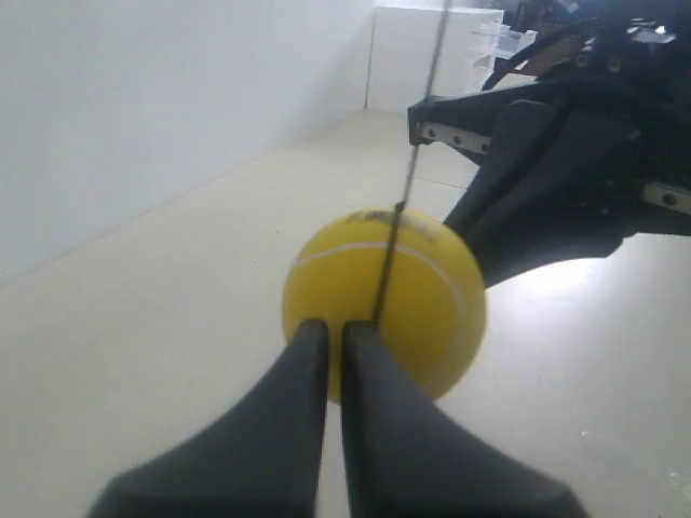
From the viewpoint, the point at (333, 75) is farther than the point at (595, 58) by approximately 84.8 cm.
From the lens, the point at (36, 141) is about 51.1 cm away.
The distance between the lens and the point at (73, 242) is 59.2 cm.
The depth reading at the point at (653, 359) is 48.6 cm.
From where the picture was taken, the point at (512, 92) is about 21.9 cm away.
